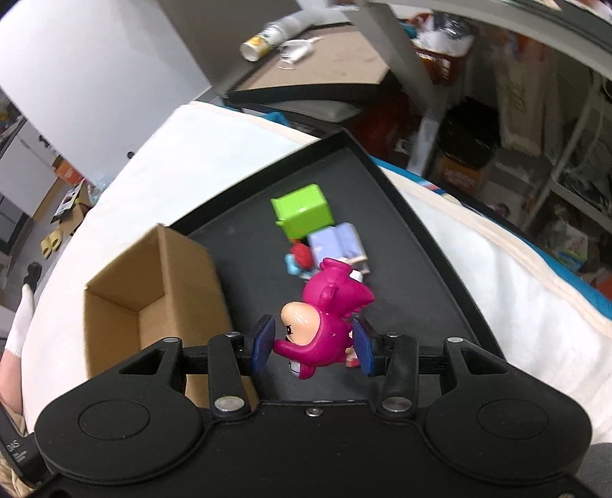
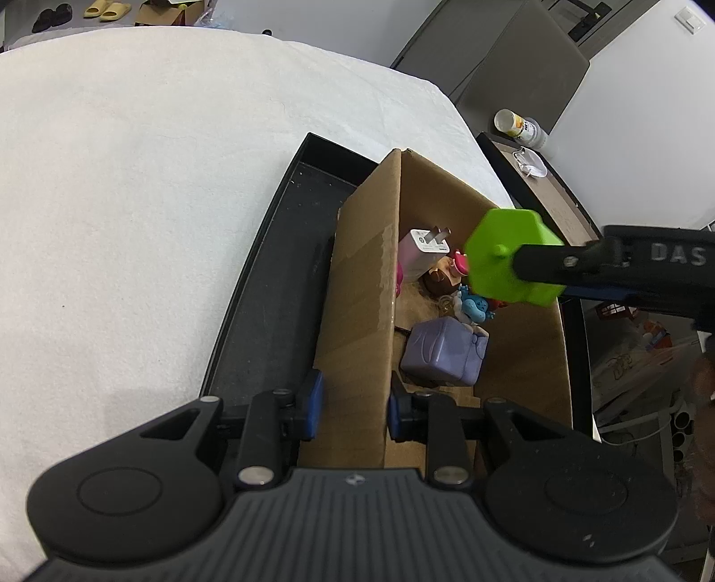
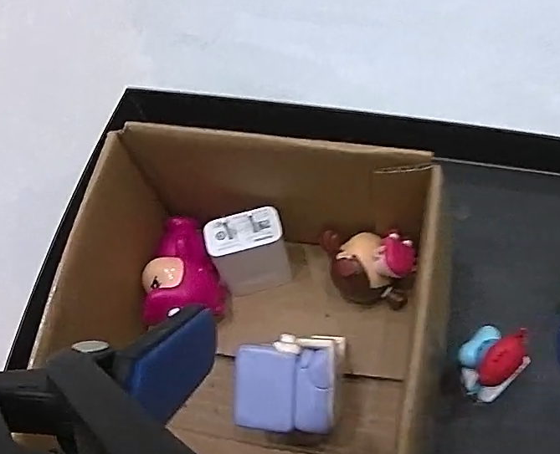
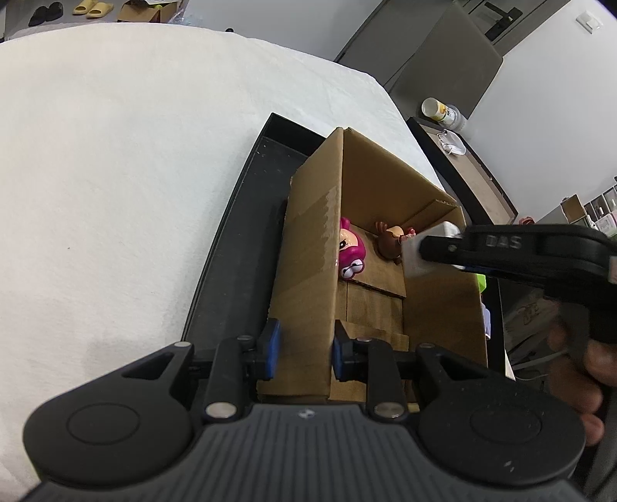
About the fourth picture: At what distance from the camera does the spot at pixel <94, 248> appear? 16.4 centimeters
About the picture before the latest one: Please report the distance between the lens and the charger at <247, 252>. 28.2 centimeters
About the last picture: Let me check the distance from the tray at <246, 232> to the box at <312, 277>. 11.0 centimeters
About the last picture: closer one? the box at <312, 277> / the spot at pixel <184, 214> the box at <312, 277>
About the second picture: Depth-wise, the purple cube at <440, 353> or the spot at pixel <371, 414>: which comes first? the spot at pixel <371, 414>
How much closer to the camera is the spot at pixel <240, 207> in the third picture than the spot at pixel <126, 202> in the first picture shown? 14.5 centimeters
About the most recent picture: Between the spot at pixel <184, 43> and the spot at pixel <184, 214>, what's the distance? 31.0 centimeters
